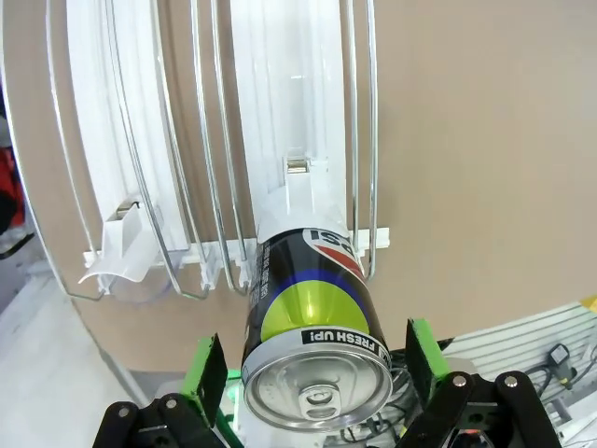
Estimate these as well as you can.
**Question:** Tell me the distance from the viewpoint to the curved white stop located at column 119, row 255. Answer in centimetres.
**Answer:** 18.2 cm.

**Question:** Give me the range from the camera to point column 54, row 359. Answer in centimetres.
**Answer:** Depth: 112.0 cm.

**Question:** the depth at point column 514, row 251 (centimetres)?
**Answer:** I'd estimate 26.9 cm.

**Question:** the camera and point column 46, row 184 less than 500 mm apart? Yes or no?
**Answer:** Yes.

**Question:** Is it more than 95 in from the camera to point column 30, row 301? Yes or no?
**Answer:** No.

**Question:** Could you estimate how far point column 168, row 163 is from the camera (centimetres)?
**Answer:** It's about 20.9 cm away.

